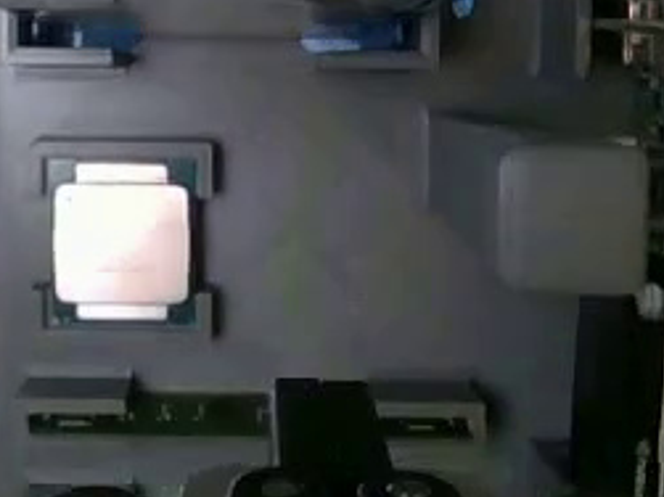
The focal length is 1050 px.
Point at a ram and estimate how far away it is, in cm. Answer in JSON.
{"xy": [146, 408], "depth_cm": 33.4}
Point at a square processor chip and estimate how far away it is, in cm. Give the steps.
Location: (123, 247)
Edges: (54, 252), (191, 252)
Apparent span = 191 - 54 = 137 px
Physical span ≈ 4.3 cm
Distance = focal length · physical span / apparent span = 1050 · 4.3 / 137 = 33.0 cm
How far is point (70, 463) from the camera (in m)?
0.341
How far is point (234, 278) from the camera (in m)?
0.336
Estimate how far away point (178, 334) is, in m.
0.328
